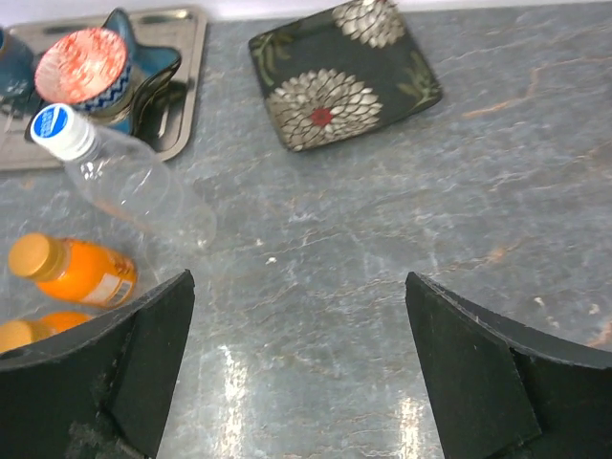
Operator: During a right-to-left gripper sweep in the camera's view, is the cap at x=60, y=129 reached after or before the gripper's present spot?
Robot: after
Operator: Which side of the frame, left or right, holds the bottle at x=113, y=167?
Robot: left
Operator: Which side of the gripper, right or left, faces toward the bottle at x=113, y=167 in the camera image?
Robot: left
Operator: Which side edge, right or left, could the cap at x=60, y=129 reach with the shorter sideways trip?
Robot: left
